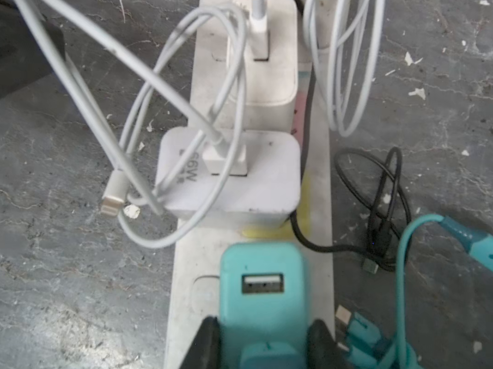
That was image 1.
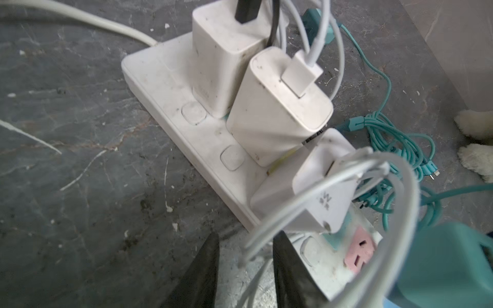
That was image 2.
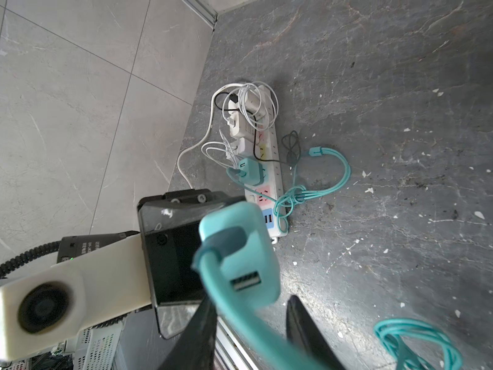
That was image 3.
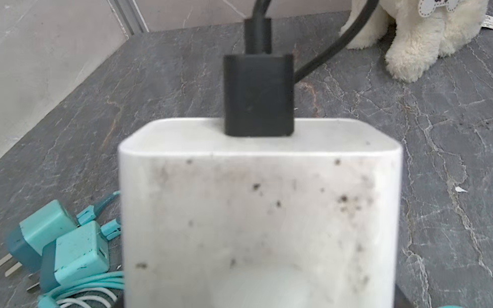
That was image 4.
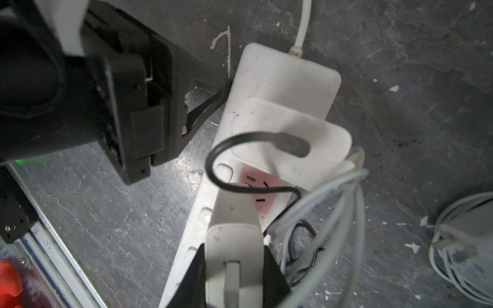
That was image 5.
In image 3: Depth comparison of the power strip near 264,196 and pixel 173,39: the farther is pixel 173,39.
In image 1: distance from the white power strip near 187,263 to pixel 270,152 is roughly 0.07 metres
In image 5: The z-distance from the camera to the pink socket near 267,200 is 0.15 metres.
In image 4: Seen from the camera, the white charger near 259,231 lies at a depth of 0.06 metres.
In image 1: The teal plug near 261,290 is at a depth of 0.09 metres.
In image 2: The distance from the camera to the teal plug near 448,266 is 0.07 metres.
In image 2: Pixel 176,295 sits 0.06 metres from the camera.
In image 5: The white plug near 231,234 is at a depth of 0.07 metres.
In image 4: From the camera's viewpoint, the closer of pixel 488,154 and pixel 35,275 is pixel 488,154.
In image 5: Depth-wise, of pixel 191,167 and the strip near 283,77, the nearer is the strip near 283,77.
